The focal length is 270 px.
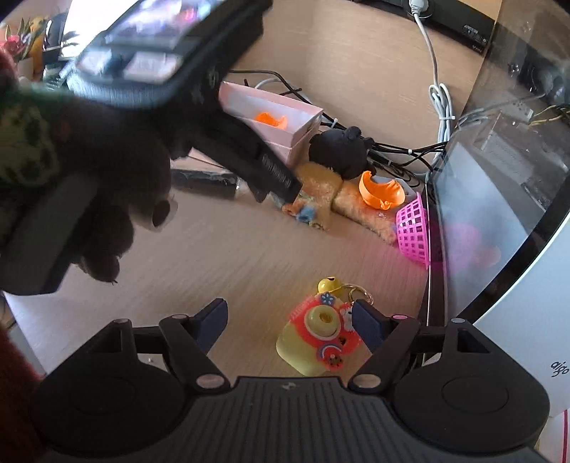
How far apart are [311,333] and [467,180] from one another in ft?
0.808

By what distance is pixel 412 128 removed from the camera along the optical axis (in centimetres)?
43.6

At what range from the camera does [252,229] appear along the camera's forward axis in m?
0.238

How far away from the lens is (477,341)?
6.7 centimetres

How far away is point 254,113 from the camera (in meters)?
0.437

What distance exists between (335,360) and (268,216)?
15.6 centimetres

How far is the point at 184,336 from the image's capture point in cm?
7.6

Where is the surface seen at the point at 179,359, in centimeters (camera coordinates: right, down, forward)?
(-3.0, 3.2, 6.4)

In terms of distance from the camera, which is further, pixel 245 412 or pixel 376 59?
pixel 376 59

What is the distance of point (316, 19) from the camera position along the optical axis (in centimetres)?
39.4

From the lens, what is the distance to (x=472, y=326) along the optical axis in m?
0.076

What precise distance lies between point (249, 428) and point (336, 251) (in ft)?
0.694

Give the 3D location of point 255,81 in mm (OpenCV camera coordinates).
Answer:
(-77, -362, 521)

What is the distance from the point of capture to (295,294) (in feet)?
0.648

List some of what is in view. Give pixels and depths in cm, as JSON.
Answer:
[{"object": "box", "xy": [285, 118], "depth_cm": 41.9}]

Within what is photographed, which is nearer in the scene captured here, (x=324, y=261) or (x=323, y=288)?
(x=323, y=288)

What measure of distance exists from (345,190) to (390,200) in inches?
2.15

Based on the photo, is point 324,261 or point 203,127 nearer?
point 203,127
